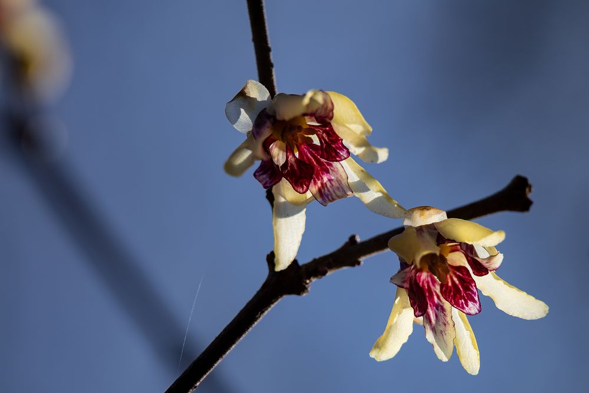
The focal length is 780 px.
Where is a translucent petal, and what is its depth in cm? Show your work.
Location: (286, 228)
Edges: (286, 182), (286, 267)
Apparent span = 267 - 182 = 85 px
Actual span: about 1.1 cm
Depth = focal length * actual span / apparent span = 780 * 1.1 / 85 = 10.1 cm
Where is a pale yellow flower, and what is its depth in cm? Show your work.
Location: (304, 156)
Edges: (242, 89), (389, 216)
Apparent span = sqrt((389 - 242)^2 + (216 - 89)^2) = 194 px
Actual span: about 2.6 cm
Depth = focal length * actual span / apparent span = 780 * 2.6 / 194 = 10.5 cm
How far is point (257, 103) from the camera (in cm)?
10.2
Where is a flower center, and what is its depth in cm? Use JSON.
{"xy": [293, 131], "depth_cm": 10.6}
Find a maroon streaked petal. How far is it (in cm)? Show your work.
Location: (436, 315)
Edges: (423, 271), (447, 359)
Apparent span = sqrt((447 - 423)^2 + (359 - 271)^2) = 91 px
Actual span: about 1.2 cm
Depth = focal length * actual span / apparent span = 780 * 1.2 / 91 = 10.3 cm
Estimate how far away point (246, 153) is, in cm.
9.8
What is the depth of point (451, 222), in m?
0.099
